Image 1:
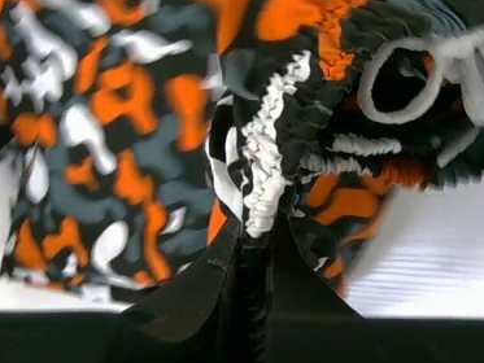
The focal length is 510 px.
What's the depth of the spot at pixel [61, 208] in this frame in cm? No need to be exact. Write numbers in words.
Forty-four centimetres.

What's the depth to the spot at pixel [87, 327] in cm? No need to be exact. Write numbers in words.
Three centimetres.

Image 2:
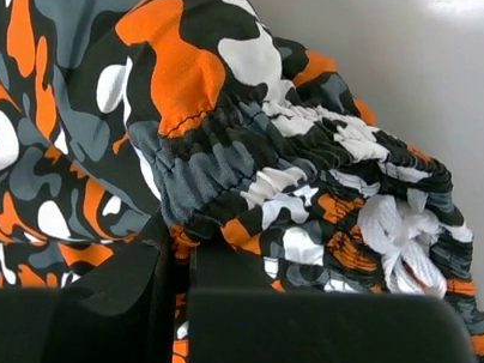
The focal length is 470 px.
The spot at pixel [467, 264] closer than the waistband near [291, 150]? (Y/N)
N.

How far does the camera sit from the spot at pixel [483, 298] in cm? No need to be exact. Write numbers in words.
Twenty-three centimetres.

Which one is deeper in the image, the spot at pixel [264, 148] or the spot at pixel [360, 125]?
The spot at pixel [360, 125].

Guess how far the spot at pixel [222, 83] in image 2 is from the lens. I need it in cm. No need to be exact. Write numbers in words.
Thirteen centimetres.

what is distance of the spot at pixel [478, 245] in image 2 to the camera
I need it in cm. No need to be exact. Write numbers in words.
Twenty-two centimetres.

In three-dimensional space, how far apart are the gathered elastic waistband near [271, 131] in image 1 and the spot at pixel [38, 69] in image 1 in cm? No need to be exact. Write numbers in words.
Thirty-five centimetres.

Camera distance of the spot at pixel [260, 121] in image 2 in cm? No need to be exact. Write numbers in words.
Thirteen centimetres.

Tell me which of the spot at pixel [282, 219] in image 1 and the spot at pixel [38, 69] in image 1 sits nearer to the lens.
The spot at pixel [282, 219] in image 1.

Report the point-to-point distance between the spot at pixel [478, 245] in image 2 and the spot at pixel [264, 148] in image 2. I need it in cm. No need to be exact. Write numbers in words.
Fifteen centimetres.

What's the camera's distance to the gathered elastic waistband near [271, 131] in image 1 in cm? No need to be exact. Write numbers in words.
Eleven centimetres.

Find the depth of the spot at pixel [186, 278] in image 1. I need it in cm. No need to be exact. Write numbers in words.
Ten centimetres.

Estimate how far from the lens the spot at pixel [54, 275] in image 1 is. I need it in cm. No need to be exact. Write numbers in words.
Forty-six centimetres.

